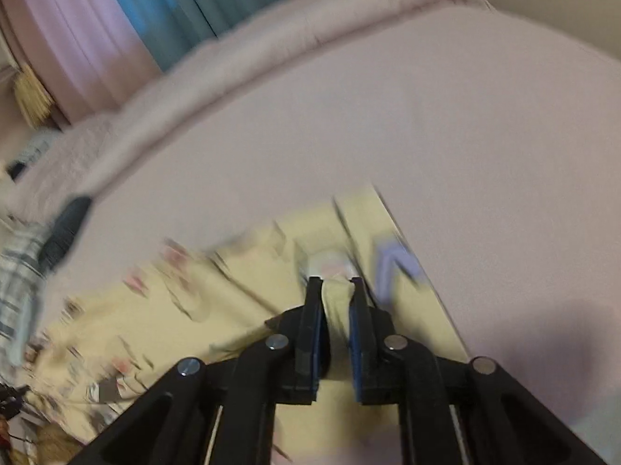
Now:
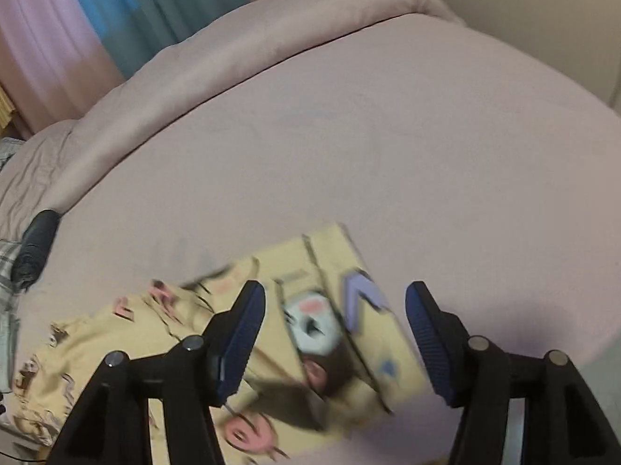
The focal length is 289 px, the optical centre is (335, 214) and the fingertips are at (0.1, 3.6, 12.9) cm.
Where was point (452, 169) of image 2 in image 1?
[497, 137]
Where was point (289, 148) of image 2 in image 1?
[325, 121]
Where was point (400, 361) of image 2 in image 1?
[439, 344]
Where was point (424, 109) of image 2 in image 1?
[465, 82]
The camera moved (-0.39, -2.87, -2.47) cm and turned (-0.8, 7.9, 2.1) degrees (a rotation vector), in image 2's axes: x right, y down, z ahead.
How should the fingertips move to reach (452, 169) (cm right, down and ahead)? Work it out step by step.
Match in image 1: (497, 137)
Lens distortion: too large to triangulate
Depth ≈ 22.8 cm
Right of the camera ≈ 10.0 cm
Down from the camera ≈ -3.8 cm
From the fingertips = (right, down, depth) − fingertips = (10.0, -3.8, 22.8) − (0.1, 3.6, 12.9) = (9.9, -7.4, 9.9) cm
Would closing now pinch that exact spot? no
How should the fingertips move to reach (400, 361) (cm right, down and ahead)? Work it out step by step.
Match in image 1: (439, 344)
Lens distortion: too large to triangulate
Depth ≈ 15.4 cm
Right of the camera ≈ 3.9 cm
Down from the camera ≈ 8.9 cm
From the fingertips = (right, down, depth) − fingertips = (3.9, 8.9, 15.4) − (0.1, 3.6, 12.9) = (3.8, 5.3, 2.5) cm
Would closing now pinch that exact spot? no
